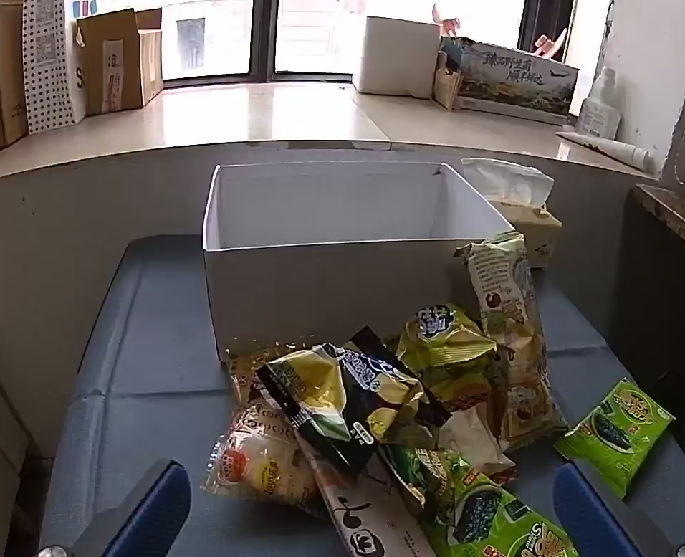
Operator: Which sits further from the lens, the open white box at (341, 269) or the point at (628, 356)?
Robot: the point at (628, 356)
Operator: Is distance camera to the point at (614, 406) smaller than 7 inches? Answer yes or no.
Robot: no
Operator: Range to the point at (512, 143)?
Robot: 674 millimetres
